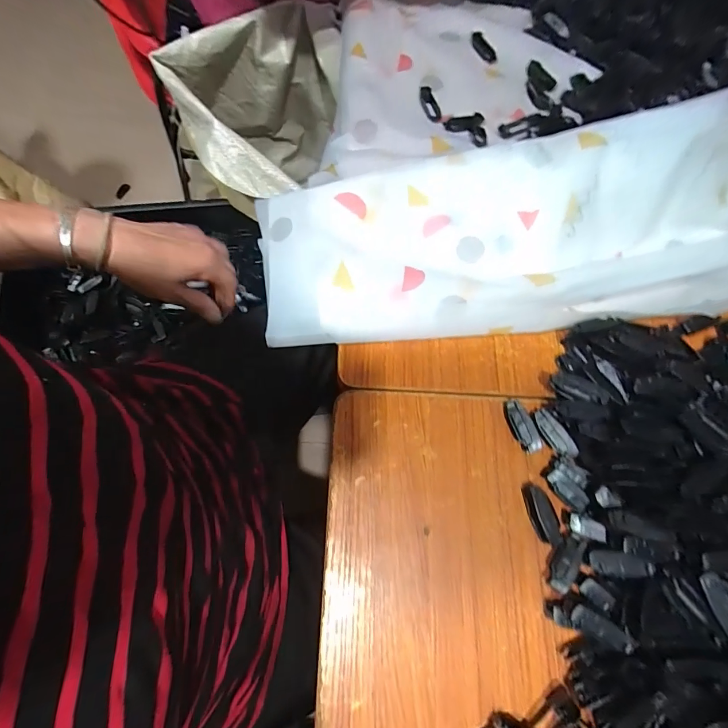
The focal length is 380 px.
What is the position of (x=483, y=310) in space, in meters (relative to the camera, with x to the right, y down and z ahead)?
(0.115, -0.051, 0.361)

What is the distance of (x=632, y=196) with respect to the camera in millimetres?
401

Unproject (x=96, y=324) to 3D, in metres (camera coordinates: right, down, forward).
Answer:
(-0.534, -0.078, 0.752)

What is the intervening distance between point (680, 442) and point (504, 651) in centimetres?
22.4

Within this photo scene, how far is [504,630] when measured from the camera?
1.001ft

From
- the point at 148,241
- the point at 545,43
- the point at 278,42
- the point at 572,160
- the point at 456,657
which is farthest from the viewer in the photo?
the point at 278,42

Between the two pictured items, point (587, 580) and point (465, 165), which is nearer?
point (587, 580)

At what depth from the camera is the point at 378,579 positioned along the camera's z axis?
30.8 cm

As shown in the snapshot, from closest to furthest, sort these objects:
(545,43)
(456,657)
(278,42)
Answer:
(456,657) → (545,43) → (278,42)

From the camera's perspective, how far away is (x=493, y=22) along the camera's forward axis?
560 millimetres

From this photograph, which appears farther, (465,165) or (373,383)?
(465,165)

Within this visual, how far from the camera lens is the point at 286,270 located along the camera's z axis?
1.252 feet

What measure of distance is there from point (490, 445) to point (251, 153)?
52.2cm

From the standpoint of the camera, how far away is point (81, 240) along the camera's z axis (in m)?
0.311

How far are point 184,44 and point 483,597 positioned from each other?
0.795m

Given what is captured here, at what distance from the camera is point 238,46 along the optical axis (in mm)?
583

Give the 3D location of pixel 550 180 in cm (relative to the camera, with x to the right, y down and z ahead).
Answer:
(19.6, -19.2, 39.6)

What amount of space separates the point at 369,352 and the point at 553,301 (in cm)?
18.7

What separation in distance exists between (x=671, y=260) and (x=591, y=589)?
322 mm

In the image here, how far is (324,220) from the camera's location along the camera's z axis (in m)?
0.394

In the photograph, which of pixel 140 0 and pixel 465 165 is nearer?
pixel 465 165

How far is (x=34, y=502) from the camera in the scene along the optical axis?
0.180m

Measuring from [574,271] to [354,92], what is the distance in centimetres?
34.4
